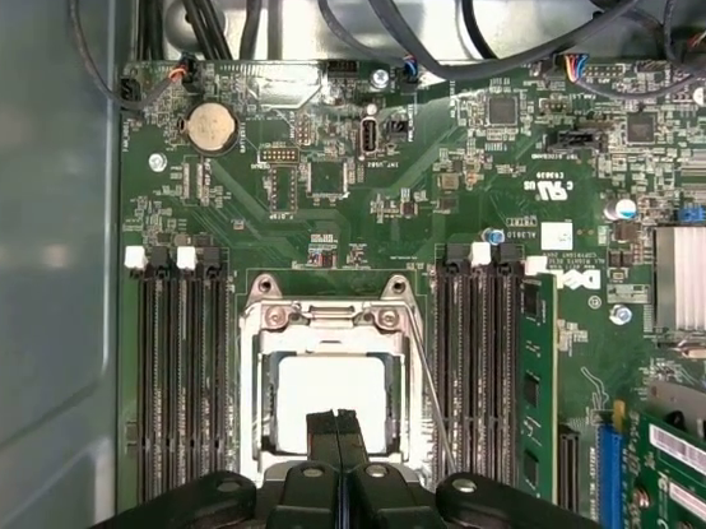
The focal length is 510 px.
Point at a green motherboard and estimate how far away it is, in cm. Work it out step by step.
Pixel: (518, 213)
Opposite edges: (120, 291), (701, 296)
Size in pixels = √((701 - 120)² + (296 - 291)²) = 581 px
Real size ≈ 23.7 cm
Distance from the camera = focal length · real size / size in pixels = 510 · 23.7 / 581 = 20.8 cm
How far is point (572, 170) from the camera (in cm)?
21.1
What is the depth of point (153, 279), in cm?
20.9
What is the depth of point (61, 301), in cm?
17.3
